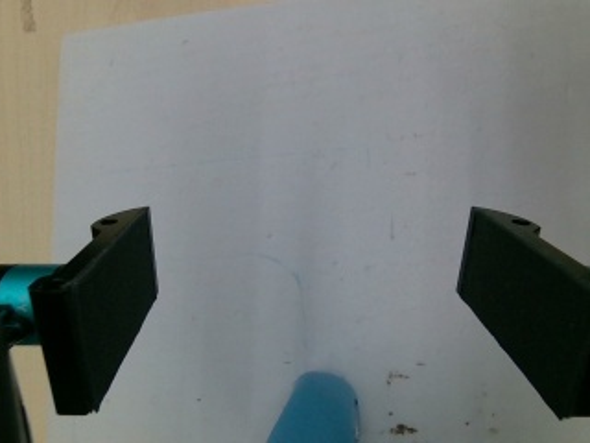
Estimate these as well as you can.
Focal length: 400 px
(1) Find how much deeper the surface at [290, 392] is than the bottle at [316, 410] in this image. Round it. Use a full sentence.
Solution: The camera's distance to the surface at [290, 392] is greater than its distance to the bottle at [316, 410] by 6 cm.
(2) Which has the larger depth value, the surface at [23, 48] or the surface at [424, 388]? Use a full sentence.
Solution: Comparing the surface at [424, 388] and the surface at [23, 48], the more distant object is the surface at [23, 48].
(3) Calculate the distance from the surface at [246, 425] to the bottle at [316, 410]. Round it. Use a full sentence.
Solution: Going straight from the surface at [246, 425] to the bottle at [316, 410] covers 9 cm.
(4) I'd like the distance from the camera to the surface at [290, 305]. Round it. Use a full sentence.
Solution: The surface at [290, 305] has a depth from the camera of 28 cm.
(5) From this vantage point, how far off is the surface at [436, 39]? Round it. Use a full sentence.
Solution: Looking through the camera, the surface at [436, 39] is about 29 cm away.
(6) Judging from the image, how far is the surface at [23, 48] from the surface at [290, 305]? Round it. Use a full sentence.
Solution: The Euclidean distance from the surface at [23, 48] to the surface at [290, 305] measures 32 cm.
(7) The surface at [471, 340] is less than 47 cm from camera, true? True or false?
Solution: True.
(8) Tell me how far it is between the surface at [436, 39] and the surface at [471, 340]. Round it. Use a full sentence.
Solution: From the surface at [436, 39] to the surface at [471, 340] it is 21 cm.
